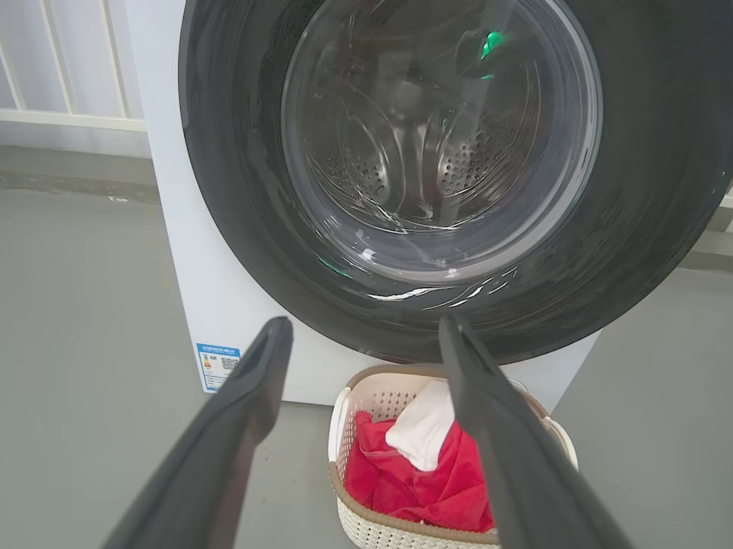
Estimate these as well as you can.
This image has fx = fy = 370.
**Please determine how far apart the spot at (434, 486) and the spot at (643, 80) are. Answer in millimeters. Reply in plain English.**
The spot at (434, 486) and the spot at (643, 80) sit about 495 millimeters from each other.

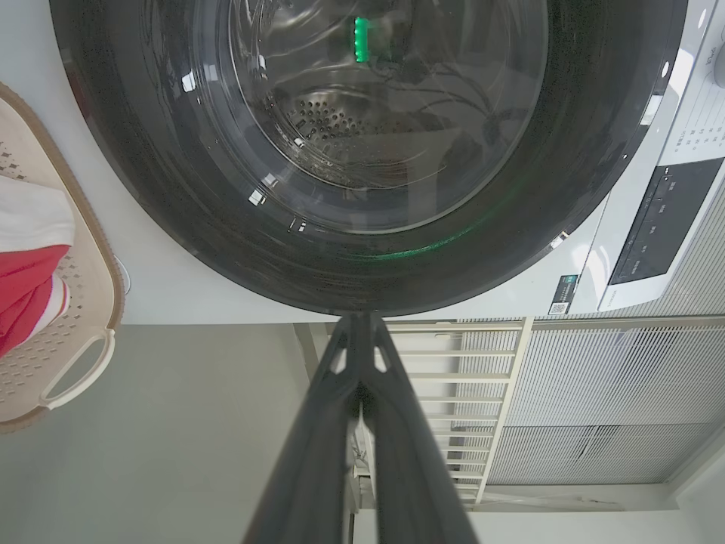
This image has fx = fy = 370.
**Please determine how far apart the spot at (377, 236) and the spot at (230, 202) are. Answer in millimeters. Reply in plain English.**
The spot at (377, 236) and the spot at (230, 202) sit about 171 millimeters from each other.

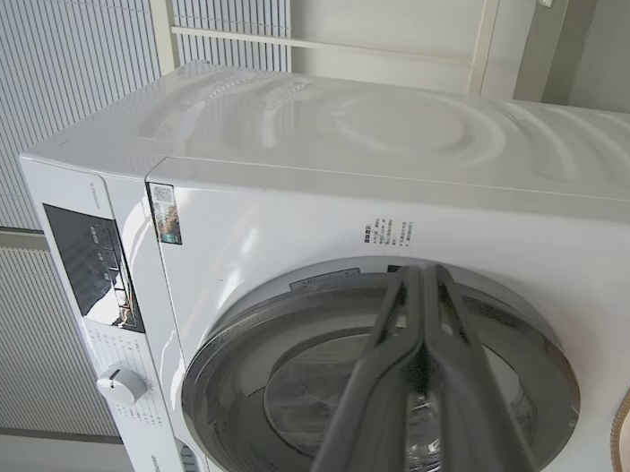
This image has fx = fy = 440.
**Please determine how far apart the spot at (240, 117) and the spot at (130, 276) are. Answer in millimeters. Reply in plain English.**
The spot at (240, 117) and the spot at (130, 276) sit about 237 millimeters from each other.

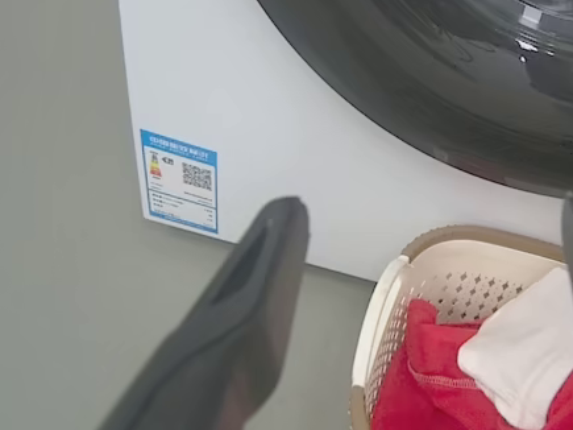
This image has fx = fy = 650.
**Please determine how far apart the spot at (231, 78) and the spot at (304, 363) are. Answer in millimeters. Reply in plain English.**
The spot at (231, 78) and the spot at (304, 363) sit about 241 millimeters from each other.

